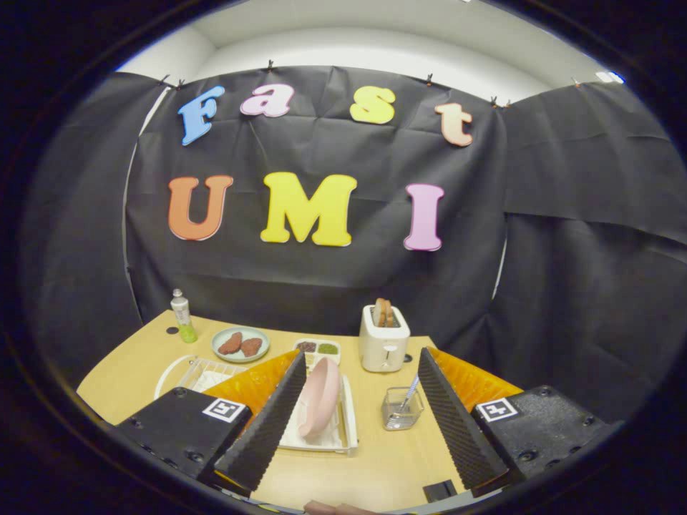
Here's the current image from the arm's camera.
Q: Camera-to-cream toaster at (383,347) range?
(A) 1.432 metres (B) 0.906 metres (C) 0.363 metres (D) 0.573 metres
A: (D)
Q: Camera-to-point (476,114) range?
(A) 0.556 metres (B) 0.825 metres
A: (B)
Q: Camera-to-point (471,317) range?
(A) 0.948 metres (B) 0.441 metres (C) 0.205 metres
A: (A)
